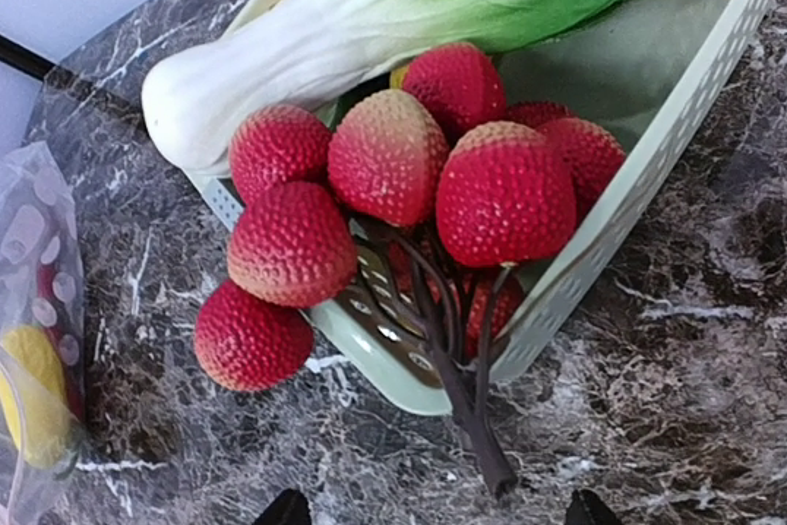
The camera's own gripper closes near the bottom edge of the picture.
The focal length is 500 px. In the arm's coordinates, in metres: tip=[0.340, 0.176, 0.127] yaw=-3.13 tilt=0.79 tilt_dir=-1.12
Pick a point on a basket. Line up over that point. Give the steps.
Basket: at (650, 87)
Spot straight below the gripper: (550, 450)
Gap right in the picture ≈ 0.060 m
Gap up in the picture ≈ 0.158 m
Picture right, in the arm's axes = (cos(yaw), sin(yaw)) = (cos(-3.13), sin(-3.13)) = (-1.000, -0.012)
Picture up, in the arm's axes = (-sin(yaw), cos(yaw)) = (0.012, -1.000)
Move = gap right · picture right + gap up · picture up = 0.060 · (-1.000, -0.012) + 0.158 · (0.012, -1.000) = (-0.058, -0.159) m
New position = tip + move = (0.340, 0.176) + (-0.058, -0.159) = (0.282, 0.017) m
Length of the move = √((-0.058)² + (-0.159)²) = 0.169 m
Lined up before moving (within 0.02 m)? 0.169 ≥ 0.02, so no
